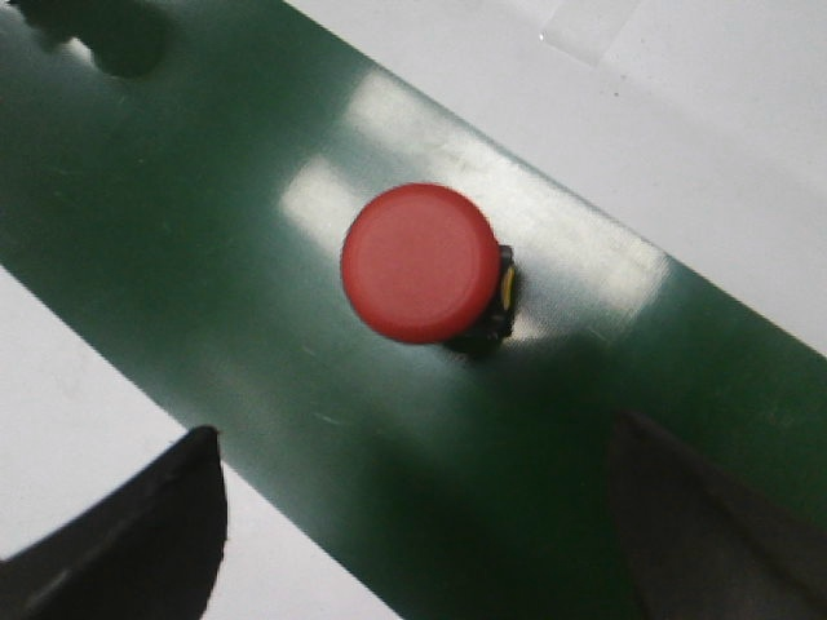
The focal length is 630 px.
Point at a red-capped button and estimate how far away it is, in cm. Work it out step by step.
Pixel: (420, 252)
Endpoints: (341, 263), (499, 263)
Apparent span = 499 - 341 = 158 px
Physical span ~ 3.2 cm
Depth = focal length * physical span / apparent span = 630 * 3.2 / 158 = 12.8 cm
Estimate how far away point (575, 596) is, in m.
0.198
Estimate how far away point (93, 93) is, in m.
0.245
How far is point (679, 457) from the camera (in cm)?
9.4
